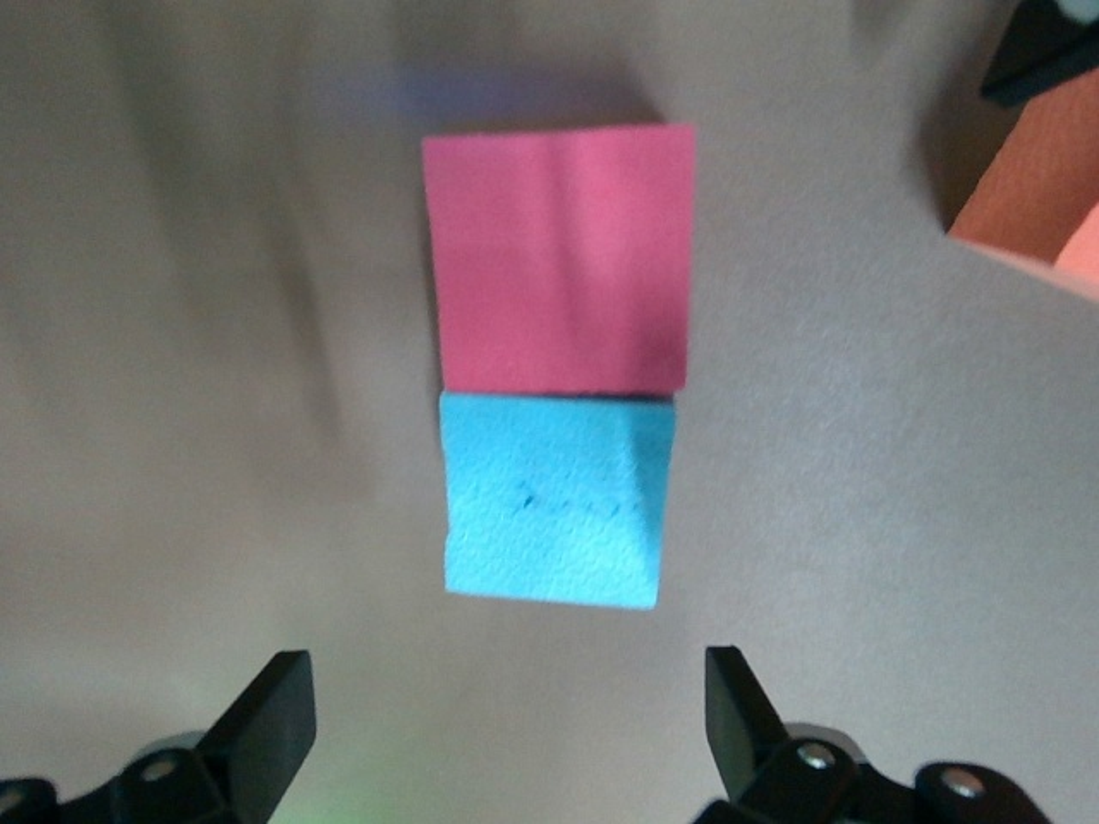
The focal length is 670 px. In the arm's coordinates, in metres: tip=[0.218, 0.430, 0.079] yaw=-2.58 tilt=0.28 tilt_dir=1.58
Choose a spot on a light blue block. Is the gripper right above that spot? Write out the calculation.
Light blue block: at (555, 479)
Going straight down, the gripper lands at: (524, 606)
Offset right in the picture ≈ 0.008 m
Offset up in the picture ≈ 0.039 m
Picture right, in the arm's axes = (cos(yaw), sin(yaw)) = (cos(-2.58), sin(-2.58)) = (-0.846, -0.533)
Picture up, in the arm's axes = (-sin(yaw), cos(yaw)) = (0.533, -0.846)
Move = offset right · picture right + offset up · picture up = 0.008 · (-0.846, -0.533) + 0.039 · (0.533, -0.846) = (0.014, -0.037) m
New position = tip + move = (0.218, 0.430) + (0.014, -0.037) = (0.232, 0.393) m
Length of the move = √(0.014² + (-0.037)²) = 0.040 m
Lined up (within 0.02 m)? 0.040 ≥ 0.02, so no
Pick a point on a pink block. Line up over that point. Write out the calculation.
Pink block: at (558, 227)
Going straight down, the gripper lands at: (524, 606)
Offset right in the picture ≈ 0.010 m
Offset up in the picture ≈ 0.100 m
Picture right, in the arm's axes = (cos(yaw), sin(yaw)) = (cos(-2.58), sin(-2.58)) = (-0.846, -0.533)
Picture up, in the arm's axes = (-sin(yaw), cos(yaw)) = (0.533, -0.846)
Move = offset right · picture right + offset up · picture up = 0.010 · (-0.846, -0.533) + 0.100 · (0.533, -0.846) = (0.045, -0.090) m
New position = tip + move = (0.218, 0.430) + (0.045, -0.090) = (0.263, 0.340) m
Length of the move = √(0.045² + (-0.090)²) = 0.101 m
Lined up before the move (within 0.02 m)? 0.101 ≥ 0.02, so no
